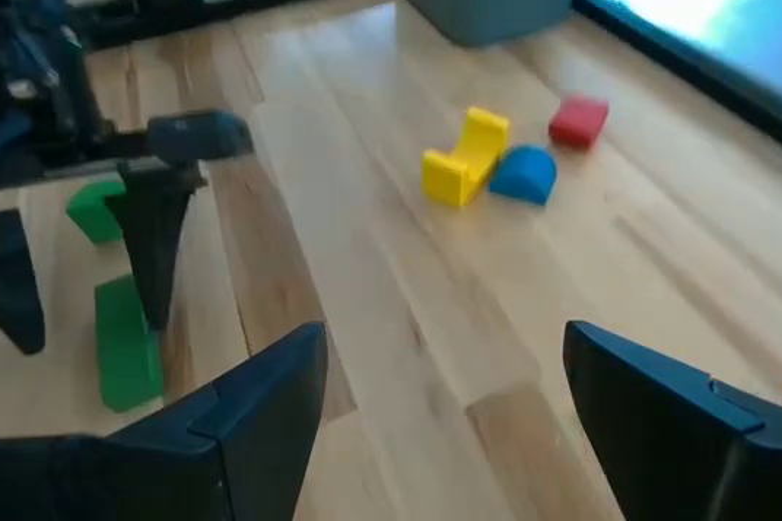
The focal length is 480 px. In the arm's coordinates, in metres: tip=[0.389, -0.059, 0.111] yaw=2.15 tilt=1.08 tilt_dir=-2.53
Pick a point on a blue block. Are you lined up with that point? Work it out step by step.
Blue block: at (524, 171)
Where the gripper would land if lowered straight down: (451, 489)
Gap right in the image: about 0.055 m
Gap up in the image: about 0.171 m
Image right, in the arm's axes = (cos(yaw), sin(yaw)) = (cos(2.15), sin(2.15)) = (-0.547, 0.837)
Image up, in the arm's axes = (-sin(yaw), cos(yaw)) = (-0.837, -0.547)
Move = gap right * image right + gap up * image up = 0.055 * (-0.547, 0.837) + 0.171 * (-0.837, -0.547) = (-0.173, -0.048) m
New position = tip + move = (0.389, -0.059) + (-0.173, -0.048) = (0.216, -0.107) m
Length of the move = sqrt((-0.173)^2 + (-0.048)^2) = 0.180 m
Lined up (within 0.02 m)? 0.180 >= 0.02, so no
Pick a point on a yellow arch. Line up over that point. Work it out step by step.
Yellow arch: at (466, 153)
Where the gripper would land if lowered straight down: (451, 489)
Gap right in the image: about 0.022 m
Gap up in the image: about 0.200 m
Image right, in the arm's axes = (cos(yaw), sin(yaw)) = (cos(2.15), sin(2.15)) = (-0.547, 0.837)
Image up, in the arm's axes = (-sin(yaw), cos(yaw)) = (-0.837, -0.547)
Move = gap right * image right + gap up * image up = 0.022 * (-0.547, 0.837) + 0.200 * (-0.837, -0.547) = (-0.179, -0.091) m
New position = tip + move = (0.389, -0.059) + (-0.179, -0.091) = (0.210, -0.150) m
Length of the move = sqrt((-0.179)^2 + (-0.091)^2) = 0.201 m
Already lined up (within 0.02 m)? 0.201 >= 0.02, so no
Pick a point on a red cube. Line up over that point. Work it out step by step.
Red cube: at (579, 118)
Where the gripper would land if lowered straight down: (451, 489)
Gap right in the image: about 0.100 m
Gap up in the image: about 0.222 m
Image right, in the arm's axes = (cos(yaw), sin(yaw)) = (cos(2.15), sin(2.15)) = (-0.547, 0.837)
Image up, in the arm's axes = (-sin(yaw), cos(yaw)) = (-0.837, -0.547)
Move = gap right * image right + gap up * image up = 0.100 * (-0.547, 0.837) + 0.222 * (-0.837, -0.547) = (-0.241, -0.038) m
New position = tip + move = (0.389, -0.059) + (-0.241, -0.038) = (0.148, -0.097) m
Length of the move = sqrt((-0.241)^2 + (-0.038)^2) = 0.244 m
Already lined up (within 0.02 m)? 0.244 >= 0.02, so no
